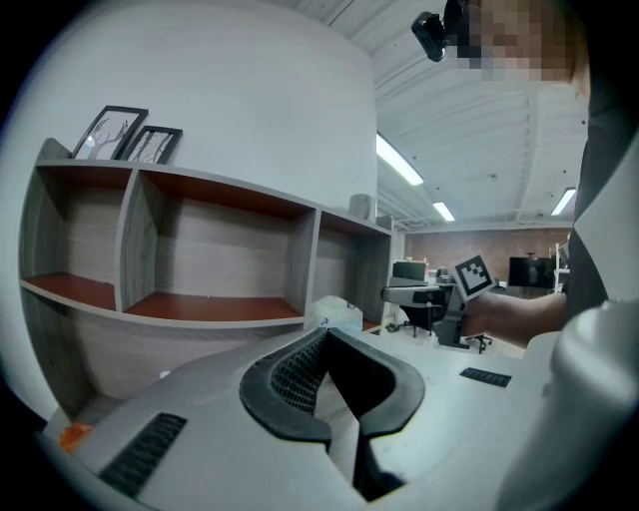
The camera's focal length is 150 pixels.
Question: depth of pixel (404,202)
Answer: 336.4 centimeters

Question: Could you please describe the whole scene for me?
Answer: This is a wide-angle view from a gripper in an office-like room, with a grey wooden shelf unit with reddish-brown shelf surfaces against a white wall. A person stands on the right, and behind them are an office chair, dark screens and a brick-coloured wall. Long lights are fitted to the white ceiling.

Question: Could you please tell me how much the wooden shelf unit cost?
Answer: I'm afraid I can't tell the shelf unit's price from a photo.

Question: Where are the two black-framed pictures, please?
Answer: They are on top of the wooden shelf unit, leaning against the white wall.

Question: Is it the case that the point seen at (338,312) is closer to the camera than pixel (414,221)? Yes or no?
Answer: Yes

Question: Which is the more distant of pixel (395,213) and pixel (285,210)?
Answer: Pixel (395,213)

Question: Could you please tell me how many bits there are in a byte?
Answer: Eight bits.

